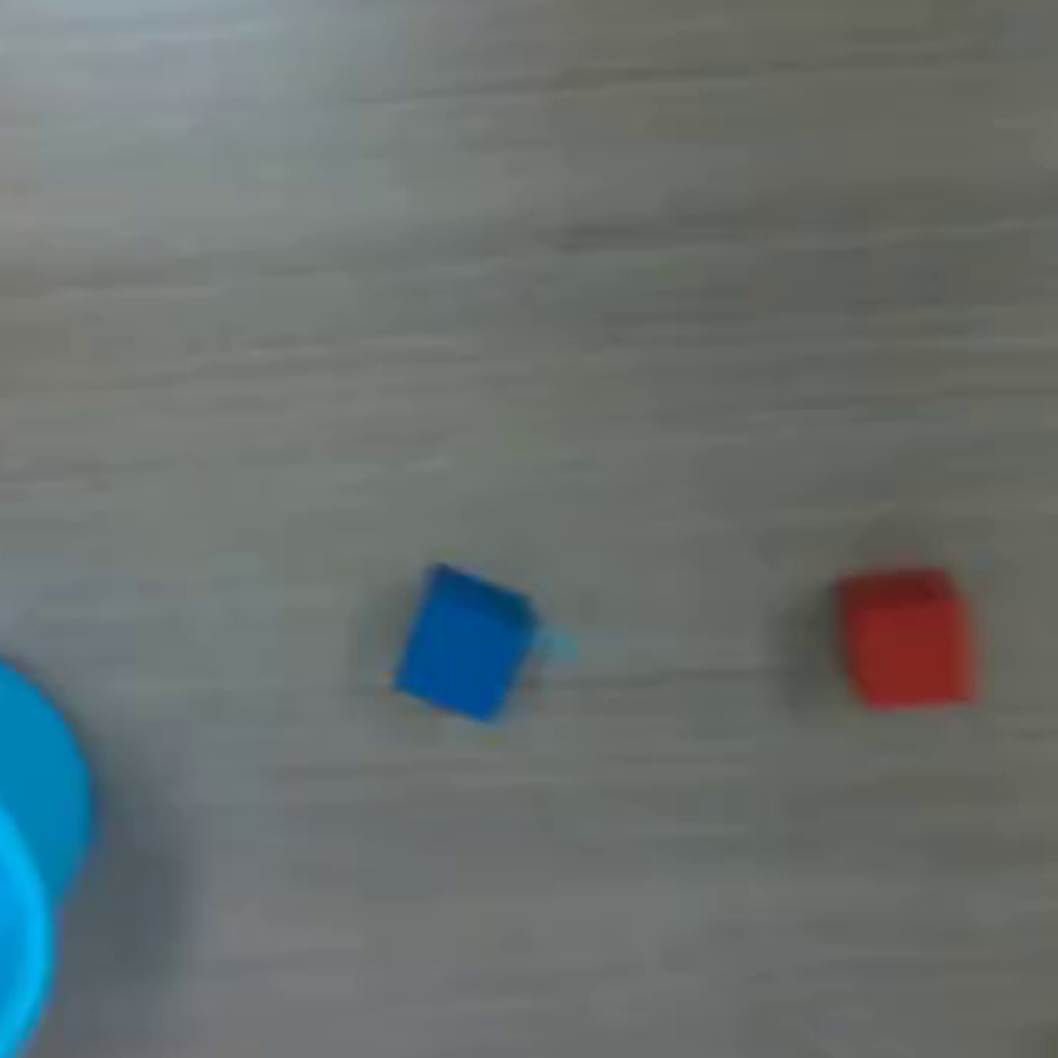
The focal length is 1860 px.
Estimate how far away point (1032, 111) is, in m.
0.423
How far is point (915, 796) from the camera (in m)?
0.468
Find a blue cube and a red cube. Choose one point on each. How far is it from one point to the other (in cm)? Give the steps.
Blue cube: pixel (472, 634), depth: about 43.5 cm
Red cube: pixel (906, 619), depth: about 42.8 cm
Difference in the image plane: about 9.9 cm
Depth difference = 43.5 - 42.8 = 0.7 cm
Total distance = sqrt(difference in the image plane^2 + depth difference^2) = sqrt(9.9^2 + 0.7^2) = 9.9 cm
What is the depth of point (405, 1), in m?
0.423
